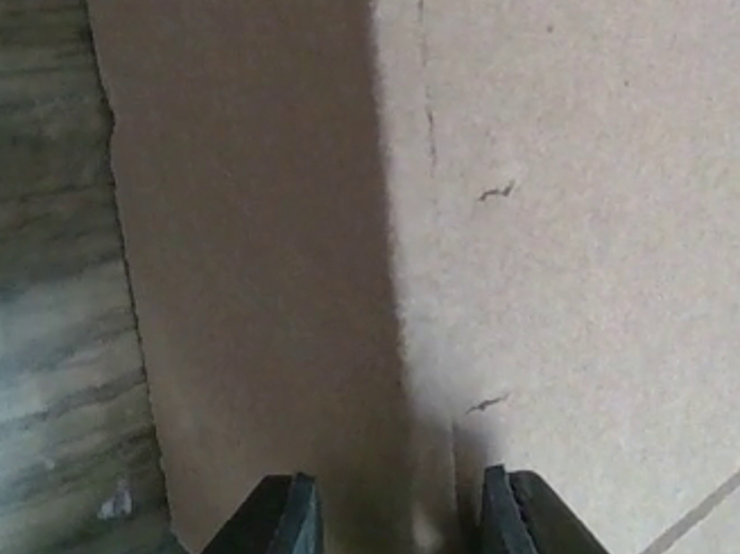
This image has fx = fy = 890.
how much further forward from fingertips to the cardboard at pixel [584, 26]
1. 12.5 cm
2. 8.2 cm
3. 5.4 cm
4. 3.6 cm

4

What's the left-right and up-down distance between where the gripper is pointing and the cardboard at pixel [584, 26]?
1. left by 2.2 cm and up by 4.5 cm
2. right by 2.2 cm and up by 4.5 cm
3. right by 2.2 cm and down by 4.5 cm
4. left by 2.2 cm and down by 4.5 cm

2

